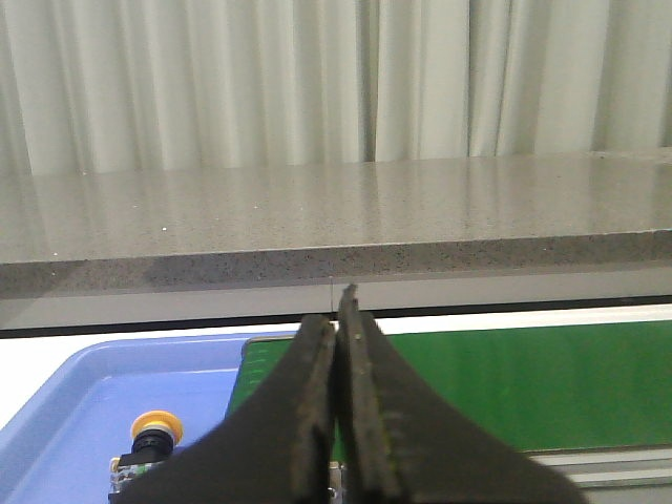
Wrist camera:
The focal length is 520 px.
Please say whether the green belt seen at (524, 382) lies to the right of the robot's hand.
Yep

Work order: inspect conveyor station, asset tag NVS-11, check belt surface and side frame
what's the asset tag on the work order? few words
NVS-11

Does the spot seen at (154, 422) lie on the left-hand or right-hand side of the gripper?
left

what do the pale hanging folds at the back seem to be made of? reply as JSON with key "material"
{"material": "fabric"}

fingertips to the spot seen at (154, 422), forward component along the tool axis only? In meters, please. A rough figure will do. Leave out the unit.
0.23

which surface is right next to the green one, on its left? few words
the blue surface

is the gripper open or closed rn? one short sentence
It looks closed, with the dark blurry fingers together at a point.

